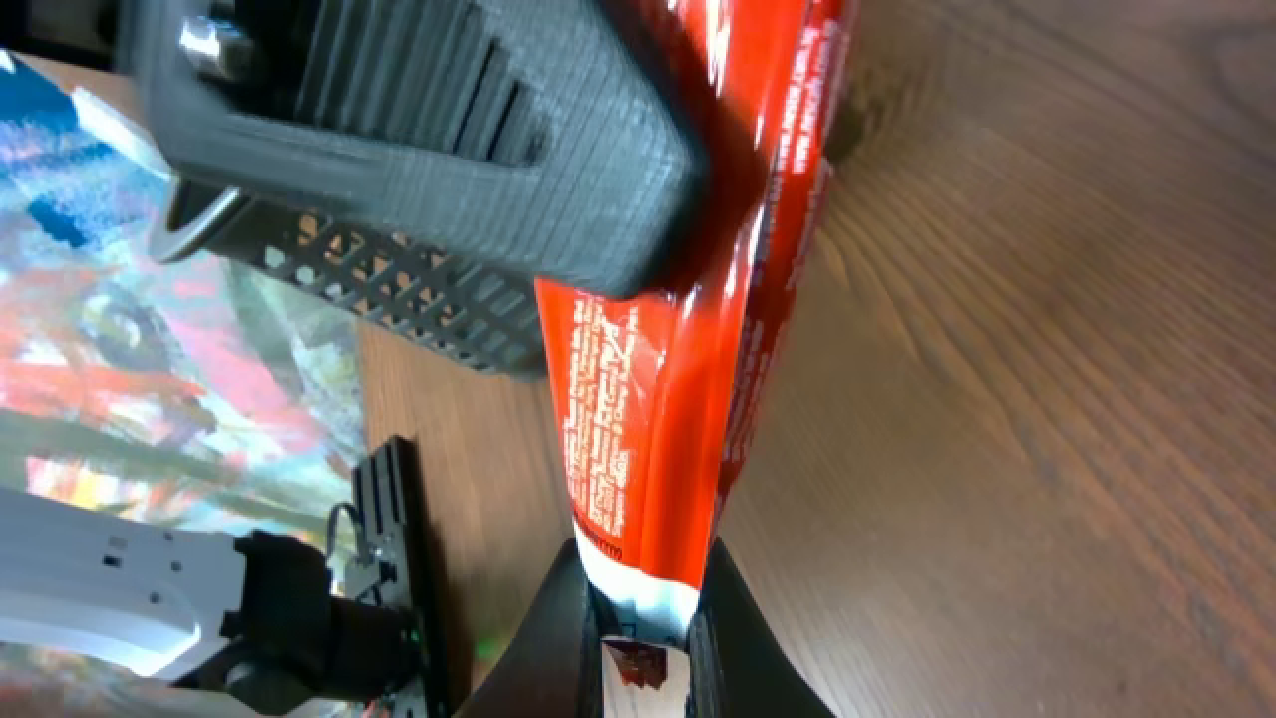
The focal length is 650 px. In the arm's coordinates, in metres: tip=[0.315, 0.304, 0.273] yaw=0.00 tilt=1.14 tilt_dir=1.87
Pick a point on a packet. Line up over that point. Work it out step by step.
Packet: pixel (662, 358)
Going straight down, the gripper lands at: (630, 593)
Error right in the picture ~ 0.027 m
Error up in the picture ~ 0.009 m
Picture right, in the arm's axes = (cos(yaw), sin(yaw)) = (cos(0.00), sin(0.00)) = (1.000, 0.000)
Picture up, in the arm's axes = (-sin(yaw), cos(yaw)) = (0.000, 1.000)
Move = error right * picture right + error up * picture up = 0.027 * (1.000, 0.000) + 0.009 * (0.000, 1.000) = (0.027, 0.009) m
New position = tip + move = (0.315, 0.304) + (0.027, 0.009) = (0.342, 0.313) m
Distance to move = sqrt(0.027**2 + 0.009**2) = 0.028 m
Lined up before moving (within 0.02 m)? 0.028 >= 0.02, so no
